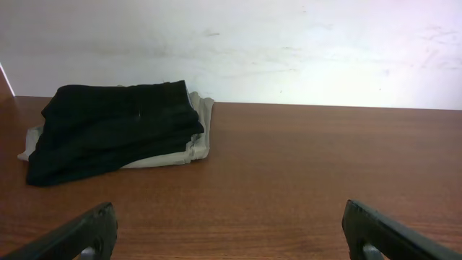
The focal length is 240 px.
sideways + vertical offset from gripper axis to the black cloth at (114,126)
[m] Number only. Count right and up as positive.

-0.197, -0.093

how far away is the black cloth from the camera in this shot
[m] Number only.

0.390

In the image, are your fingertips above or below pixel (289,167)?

below

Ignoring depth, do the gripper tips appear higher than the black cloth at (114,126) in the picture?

no

